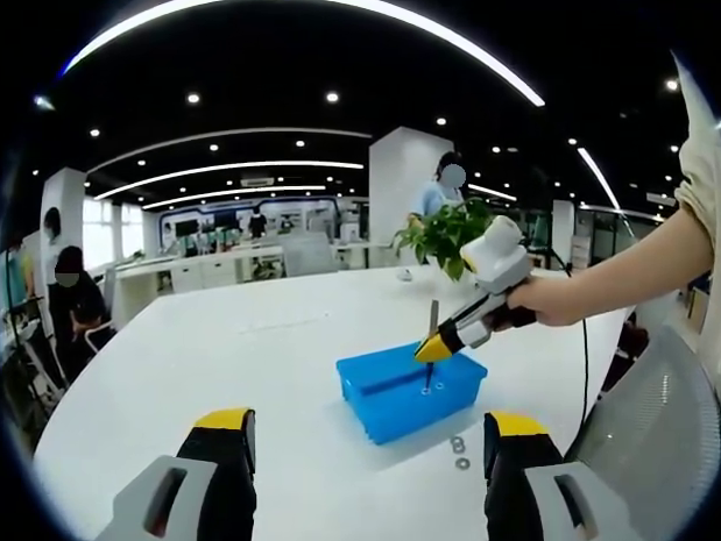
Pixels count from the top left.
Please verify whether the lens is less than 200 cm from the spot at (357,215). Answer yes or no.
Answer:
No.
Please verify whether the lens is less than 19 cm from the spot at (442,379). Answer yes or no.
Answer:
No.
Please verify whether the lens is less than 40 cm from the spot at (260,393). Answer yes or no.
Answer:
Yes.
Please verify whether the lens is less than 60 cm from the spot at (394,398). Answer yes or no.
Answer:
Yes.
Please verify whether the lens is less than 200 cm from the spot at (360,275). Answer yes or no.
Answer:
Yes.
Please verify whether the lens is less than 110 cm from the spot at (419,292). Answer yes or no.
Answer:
Yes.
